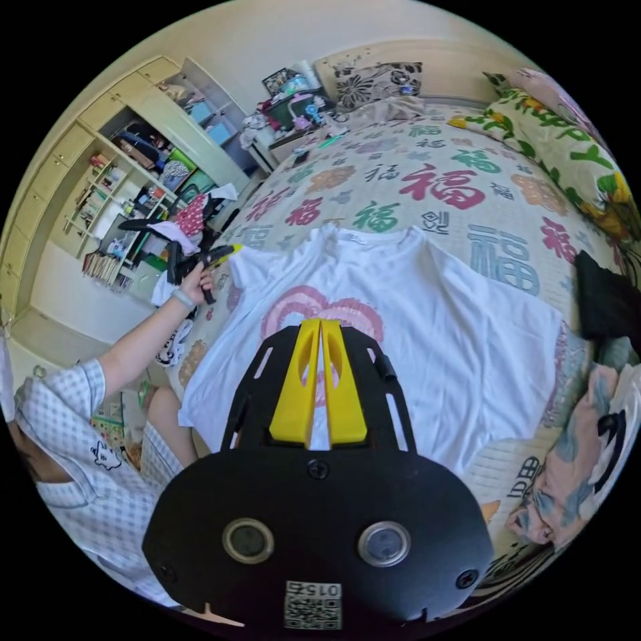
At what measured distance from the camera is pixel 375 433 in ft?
0.191

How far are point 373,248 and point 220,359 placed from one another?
18.68 inches

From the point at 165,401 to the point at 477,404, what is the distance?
83.1 centimetres

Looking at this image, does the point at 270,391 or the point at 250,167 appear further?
the point at 250,167

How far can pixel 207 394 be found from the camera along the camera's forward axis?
0.452m

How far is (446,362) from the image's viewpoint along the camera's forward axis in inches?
9.45

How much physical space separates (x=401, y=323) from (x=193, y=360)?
62.2 cm

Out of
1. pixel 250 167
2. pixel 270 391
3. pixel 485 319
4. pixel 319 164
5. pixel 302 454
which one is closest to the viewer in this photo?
pixel 302 454

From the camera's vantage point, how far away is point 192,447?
464 millimetres

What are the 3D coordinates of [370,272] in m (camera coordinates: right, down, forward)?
(0.094, -0.102, 0.347)

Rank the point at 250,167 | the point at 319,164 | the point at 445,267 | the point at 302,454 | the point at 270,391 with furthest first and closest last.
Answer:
the point at 250,167 > the point at 319,164 > the point at 445,267 > the point at 270,391 > the point at 302,454

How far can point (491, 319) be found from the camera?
22.4cm

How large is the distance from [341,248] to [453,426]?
400mm

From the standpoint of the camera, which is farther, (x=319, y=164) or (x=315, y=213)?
(x=319, y=164)

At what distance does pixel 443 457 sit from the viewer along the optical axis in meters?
0.192

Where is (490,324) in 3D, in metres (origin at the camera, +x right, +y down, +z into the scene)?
(0.260, -0.002, 0.222)

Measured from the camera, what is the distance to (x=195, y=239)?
3.447ft

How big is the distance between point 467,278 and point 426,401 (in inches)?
8.48

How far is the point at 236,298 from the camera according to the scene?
52.9 cm

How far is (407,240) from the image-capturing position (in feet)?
1.099

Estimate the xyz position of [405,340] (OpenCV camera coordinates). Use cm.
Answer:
(13.1, 2.3, 27.9)

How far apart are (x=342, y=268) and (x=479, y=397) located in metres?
0.339

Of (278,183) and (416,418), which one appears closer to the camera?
(416,418)
